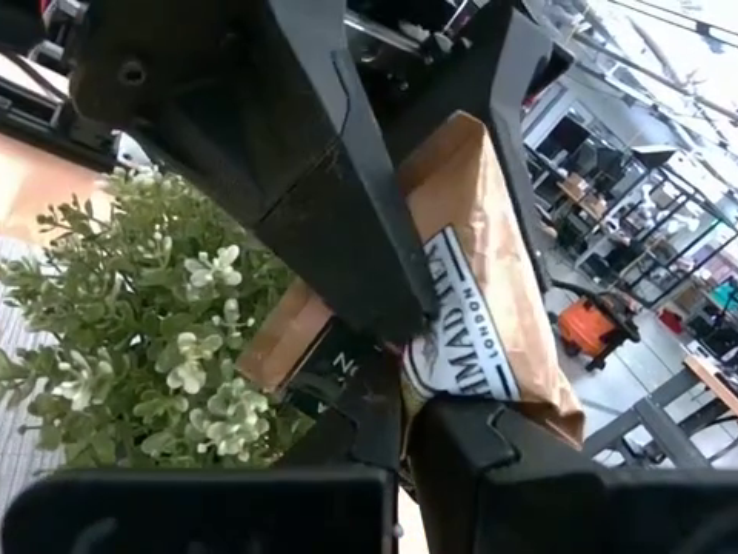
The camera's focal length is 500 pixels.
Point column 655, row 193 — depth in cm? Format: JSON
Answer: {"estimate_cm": 491.7}
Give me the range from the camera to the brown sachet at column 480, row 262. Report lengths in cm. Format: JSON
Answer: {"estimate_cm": 8.7}
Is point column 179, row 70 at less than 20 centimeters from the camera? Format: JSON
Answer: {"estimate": true}
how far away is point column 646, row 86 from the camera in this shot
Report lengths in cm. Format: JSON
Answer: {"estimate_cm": 483.5}
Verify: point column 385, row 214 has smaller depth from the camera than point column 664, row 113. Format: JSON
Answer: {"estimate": true}
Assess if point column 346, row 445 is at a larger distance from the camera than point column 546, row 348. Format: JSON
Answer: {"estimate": false}
